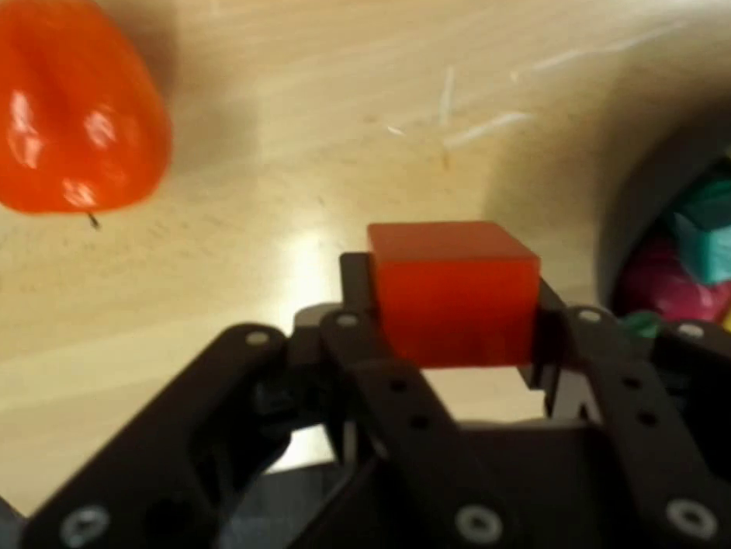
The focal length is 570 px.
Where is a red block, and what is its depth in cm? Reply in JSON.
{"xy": [457, 300], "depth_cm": 13.3}
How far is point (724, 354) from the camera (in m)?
0.11
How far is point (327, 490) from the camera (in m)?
1.94
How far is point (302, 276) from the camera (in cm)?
32.6
